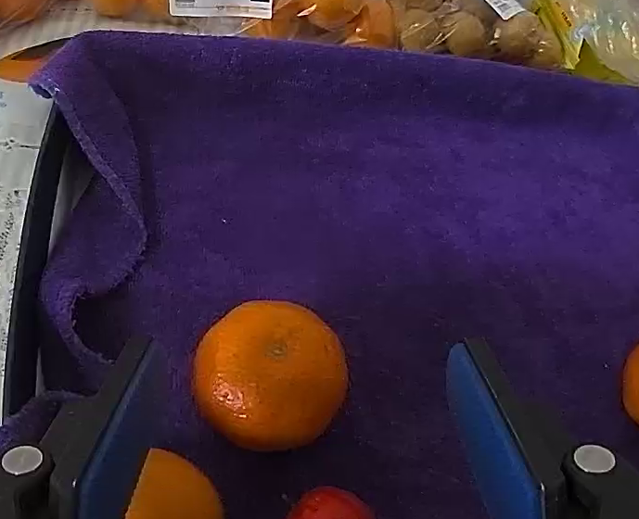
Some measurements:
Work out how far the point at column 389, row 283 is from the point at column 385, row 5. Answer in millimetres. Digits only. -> 166
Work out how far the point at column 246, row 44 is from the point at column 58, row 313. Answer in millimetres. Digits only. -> 135
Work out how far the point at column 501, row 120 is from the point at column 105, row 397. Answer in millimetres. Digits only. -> 237
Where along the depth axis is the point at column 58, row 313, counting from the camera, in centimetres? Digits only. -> 13.9
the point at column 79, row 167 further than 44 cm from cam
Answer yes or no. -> No
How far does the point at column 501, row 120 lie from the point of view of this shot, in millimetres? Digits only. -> 267
